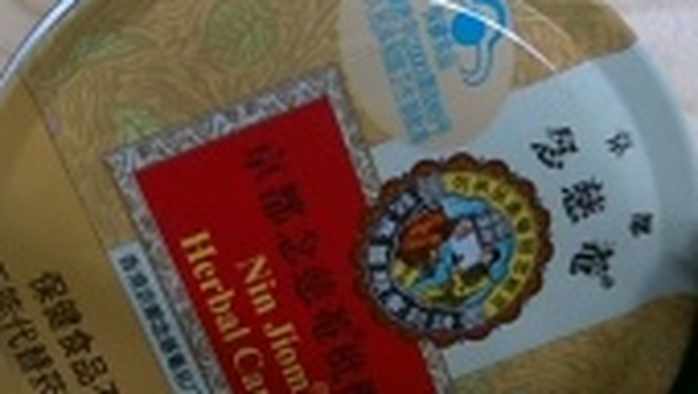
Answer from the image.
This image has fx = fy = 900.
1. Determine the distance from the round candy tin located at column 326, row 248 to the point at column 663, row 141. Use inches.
1.1
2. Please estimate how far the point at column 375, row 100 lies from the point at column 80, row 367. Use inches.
1.3
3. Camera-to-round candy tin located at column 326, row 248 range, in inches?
2.8
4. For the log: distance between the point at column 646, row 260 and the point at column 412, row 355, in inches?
0.8
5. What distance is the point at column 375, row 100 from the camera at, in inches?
2.7
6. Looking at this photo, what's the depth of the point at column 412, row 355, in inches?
2.9
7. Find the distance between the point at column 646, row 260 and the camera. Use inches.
3.0
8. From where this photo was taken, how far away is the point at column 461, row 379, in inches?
3.0
